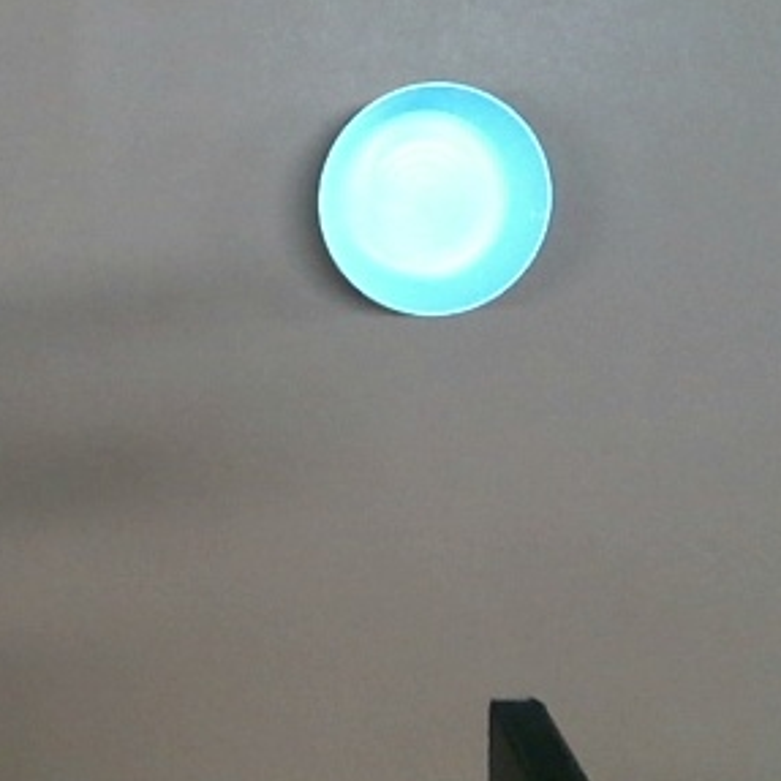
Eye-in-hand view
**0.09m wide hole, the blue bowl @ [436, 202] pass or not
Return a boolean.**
false

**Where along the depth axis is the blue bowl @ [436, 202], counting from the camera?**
I'd estimate 0.574m.

